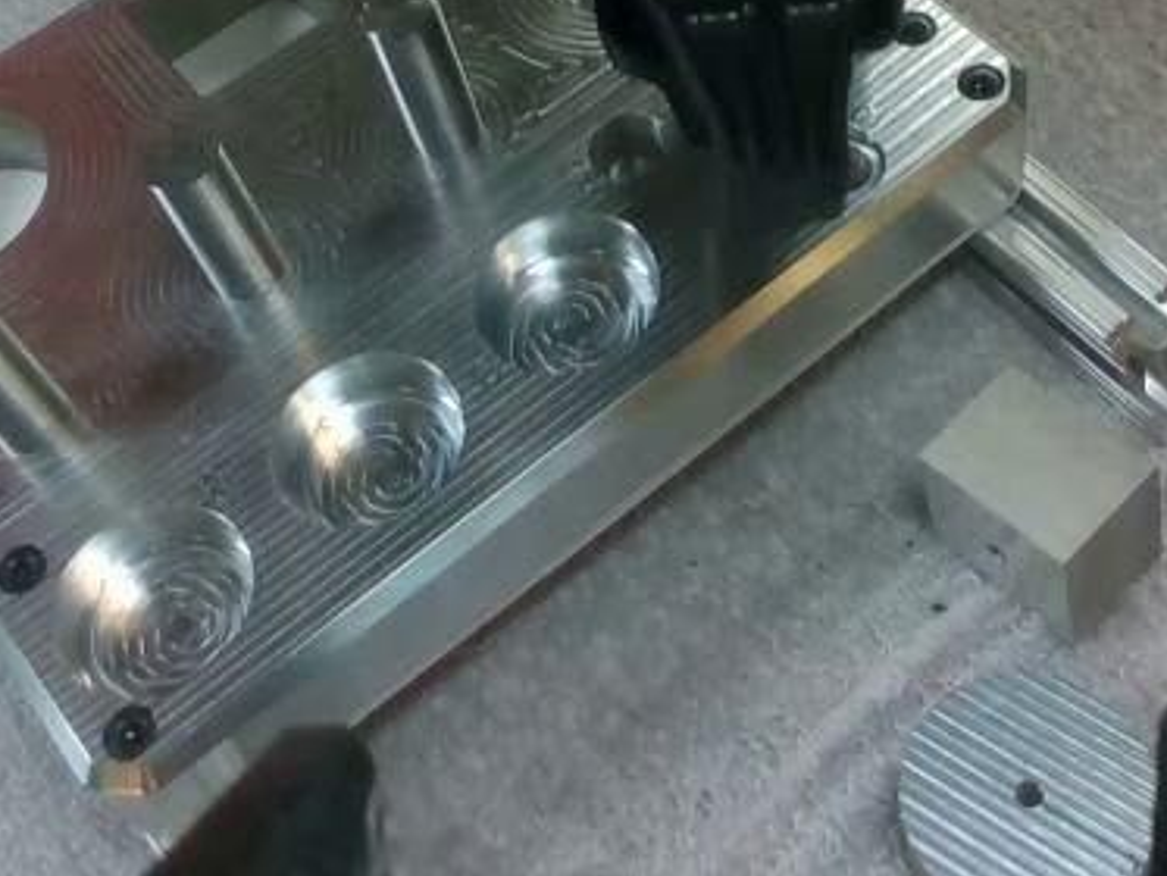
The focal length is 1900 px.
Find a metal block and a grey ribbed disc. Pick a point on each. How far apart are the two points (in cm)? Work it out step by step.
Metal block: pixel (1040, 495), depth ≈ 38.6 cm
Grey ribbed disc: pixel (1027, 783), depth ≈ 36.7 cm
Offset across the image ≈ 5.3 cm
Depth offset = 38.6 - 36.7 = 1.9 cm
Distance = √(offset across the image² + depth offset²) = √(5.3² + 1.9²) = 5.6 cm
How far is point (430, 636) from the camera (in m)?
0.396
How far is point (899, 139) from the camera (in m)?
0.417
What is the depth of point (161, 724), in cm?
36.5
